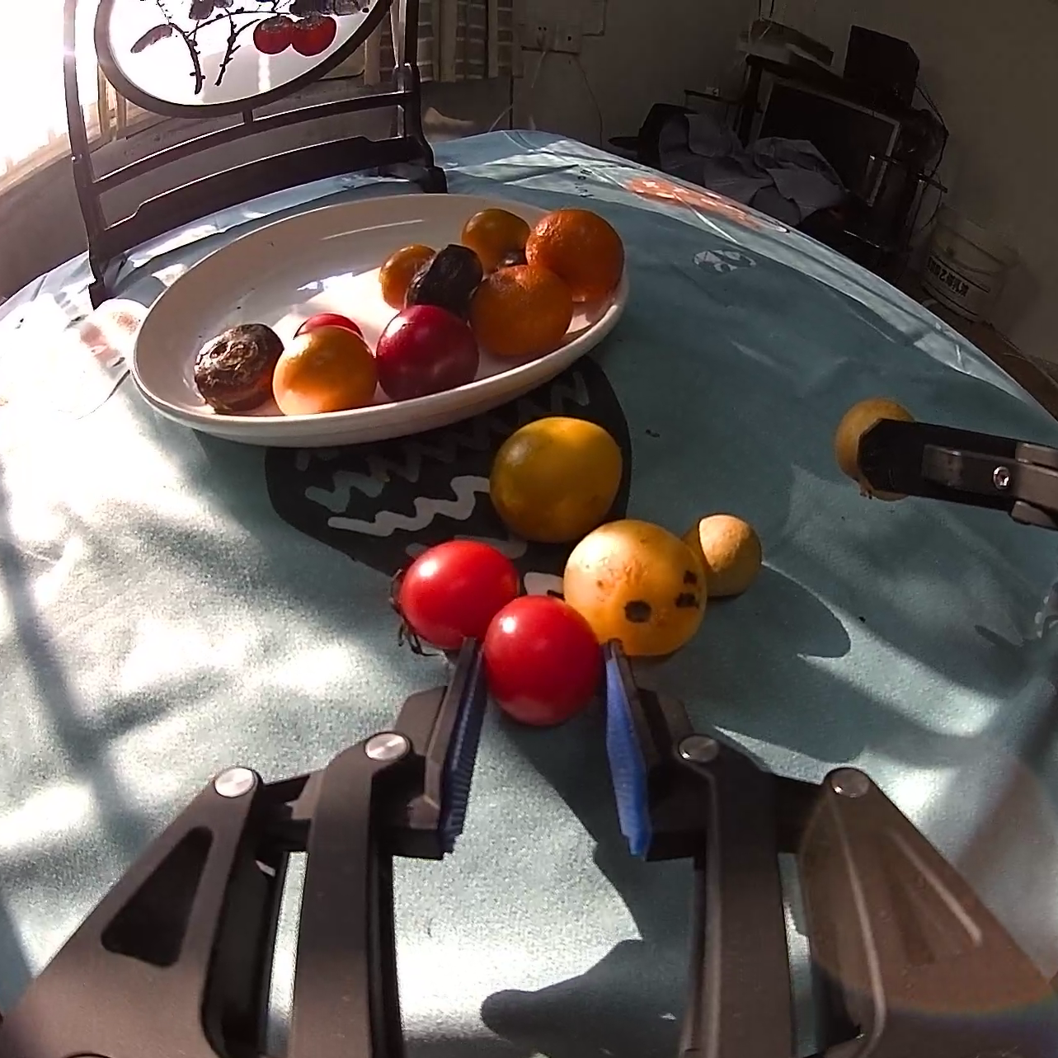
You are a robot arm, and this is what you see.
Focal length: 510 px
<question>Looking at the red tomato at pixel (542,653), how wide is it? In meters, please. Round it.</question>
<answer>0.03 meters</answer>
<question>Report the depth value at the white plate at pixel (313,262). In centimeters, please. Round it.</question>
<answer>28 centimeters</answer>
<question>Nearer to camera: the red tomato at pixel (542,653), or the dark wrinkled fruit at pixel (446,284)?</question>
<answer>The red tomato</answer>
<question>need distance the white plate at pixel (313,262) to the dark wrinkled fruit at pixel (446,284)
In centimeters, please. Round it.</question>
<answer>16 centimeters</answer>
